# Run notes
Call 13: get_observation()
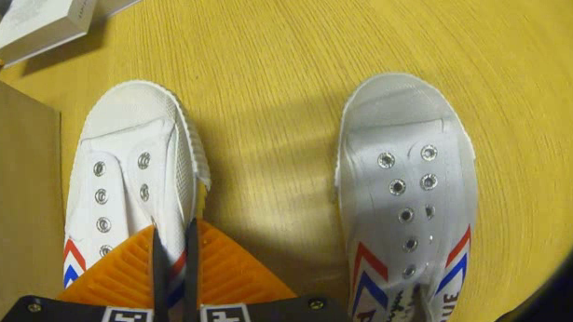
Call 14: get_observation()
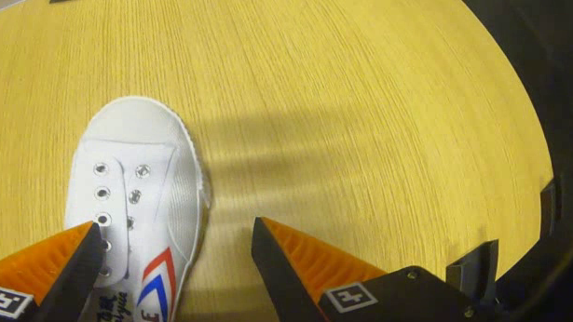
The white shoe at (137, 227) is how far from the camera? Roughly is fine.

About 15 centimeters.

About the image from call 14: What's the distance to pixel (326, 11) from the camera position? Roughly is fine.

About 28 centimeters.

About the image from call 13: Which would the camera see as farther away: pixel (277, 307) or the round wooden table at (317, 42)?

The round wooden table at (317, 42).

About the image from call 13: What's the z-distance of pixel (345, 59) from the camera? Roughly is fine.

About 23 centimeters.

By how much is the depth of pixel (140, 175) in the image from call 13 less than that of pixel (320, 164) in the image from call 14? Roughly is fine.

9 centimeters.

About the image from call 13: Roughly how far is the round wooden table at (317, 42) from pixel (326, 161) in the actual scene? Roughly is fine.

About 11 centimeters.

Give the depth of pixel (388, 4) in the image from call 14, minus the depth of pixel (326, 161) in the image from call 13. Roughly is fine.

8 centimeters.

